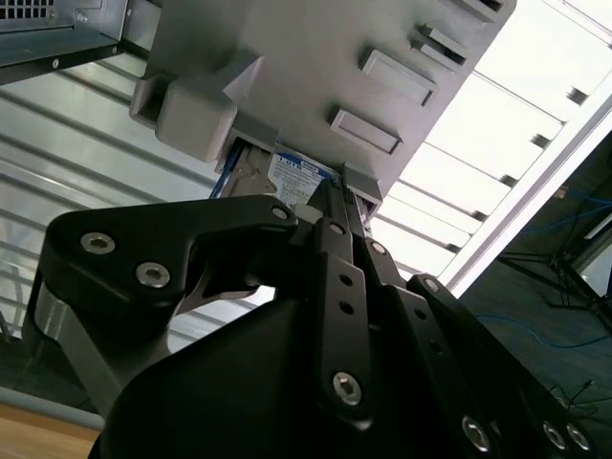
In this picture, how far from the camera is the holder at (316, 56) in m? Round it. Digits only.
0.27

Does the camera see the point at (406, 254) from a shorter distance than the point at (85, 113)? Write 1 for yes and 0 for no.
0

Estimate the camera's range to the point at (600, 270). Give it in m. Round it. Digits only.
1.16

